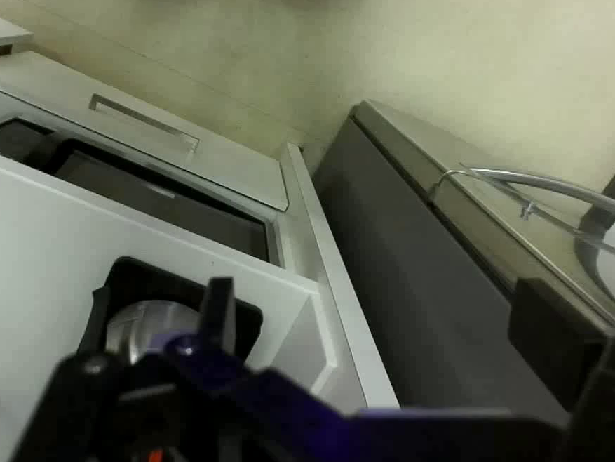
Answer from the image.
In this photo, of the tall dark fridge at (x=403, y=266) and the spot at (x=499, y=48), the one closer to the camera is the tall dark fridge at (x=403, y=266).
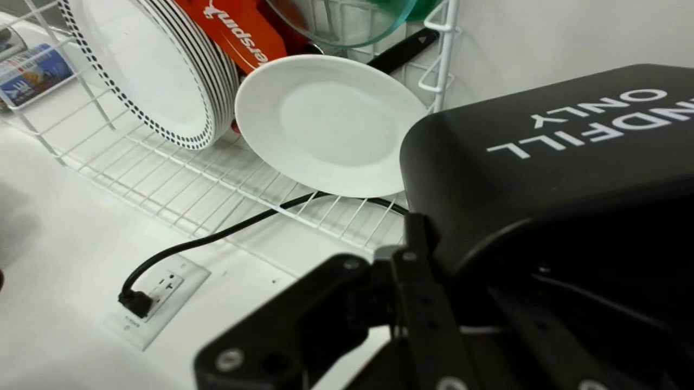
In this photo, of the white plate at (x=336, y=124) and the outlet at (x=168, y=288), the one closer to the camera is the white plate.
